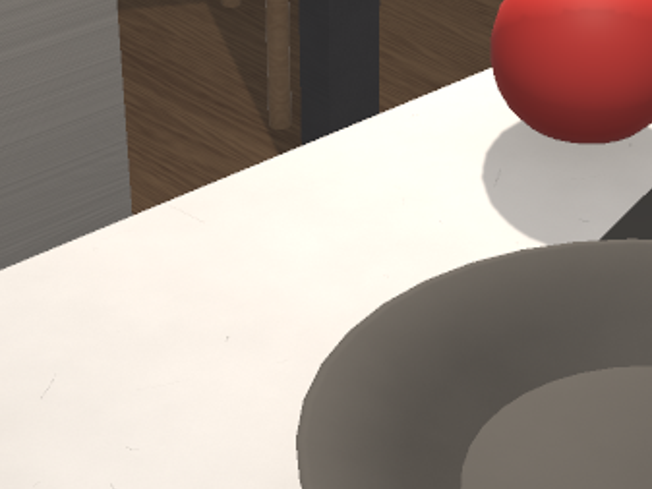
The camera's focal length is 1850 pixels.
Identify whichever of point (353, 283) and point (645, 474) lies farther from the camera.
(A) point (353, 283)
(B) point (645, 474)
A
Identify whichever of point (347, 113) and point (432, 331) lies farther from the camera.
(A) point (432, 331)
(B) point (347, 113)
B
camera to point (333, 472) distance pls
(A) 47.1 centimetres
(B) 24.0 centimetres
A
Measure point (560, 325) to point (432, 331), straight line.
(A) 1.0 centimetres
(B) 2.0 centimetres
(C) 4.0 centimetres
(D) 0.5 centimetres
C
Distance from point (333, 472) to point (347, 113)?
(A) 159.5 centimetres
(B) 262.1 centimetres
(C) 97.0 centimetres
A
